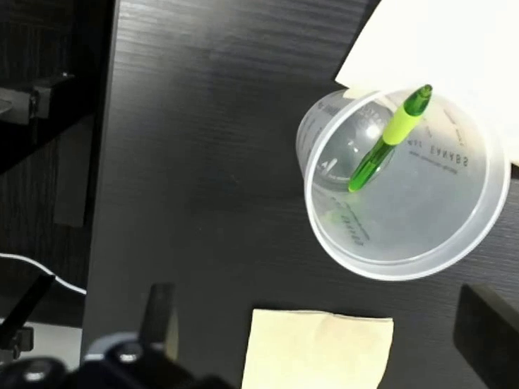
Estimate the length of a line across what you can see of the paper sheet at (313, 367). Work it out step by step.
Actual size ~ 10.8 cm
Edge pixels: (245, 361), (383, 374)
Apparent size = sqrt((383 - 245)**2 + (374 - 361)**2) = 139 px
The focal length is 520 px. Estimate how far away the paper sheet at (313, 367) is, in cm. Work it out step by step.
Distance from the camera = focal length * actual size / apparent size = 520 * 10.8 / 139 = 40.4 cm
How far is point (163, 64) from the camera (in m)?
0.319
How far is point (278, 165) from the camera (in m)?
0.343
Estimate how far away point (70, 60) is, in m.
1.125
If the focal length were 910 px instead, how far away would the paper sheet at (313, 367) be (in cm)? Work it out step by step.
Distance from the camera = focal length * actual size / apparent size = 910 * 10.8 / 139 = 70.7 cm
